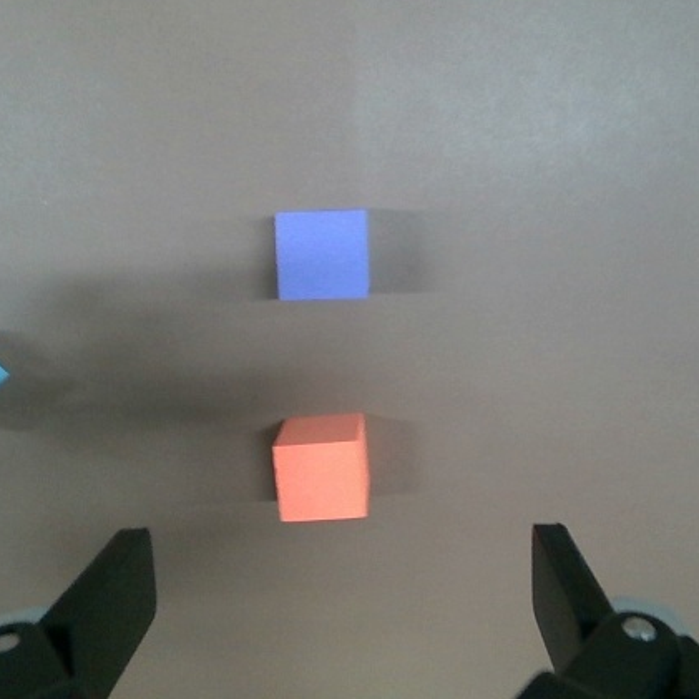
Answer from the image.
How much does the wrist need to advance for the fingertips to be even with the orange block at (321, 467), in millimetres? Something like 295 mm.
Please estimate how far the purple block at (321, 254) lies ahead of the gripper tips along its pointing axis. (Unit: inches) Looks like 11.0 in.
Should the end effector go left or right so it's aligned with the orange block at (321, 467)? The orange block at (321, 467)? left.
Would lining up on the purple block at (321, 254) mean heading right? No
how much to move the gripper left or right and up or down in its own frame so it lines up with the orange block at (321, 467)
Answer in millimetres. In gripper coordinates, pointing the fingers straight at the orange block at (321, 467) calls for a shift of 33 mm left and 94 mm down.
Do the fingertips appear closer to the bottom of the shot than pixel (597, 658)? No.
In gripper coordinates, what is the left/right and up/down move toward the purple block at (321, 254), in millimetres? The gripper should go 30 mm left and 60 mm up.
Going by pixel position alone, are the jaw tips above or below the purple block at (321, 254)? In the picture, the jaw tips are below the purple block at (321, 254).
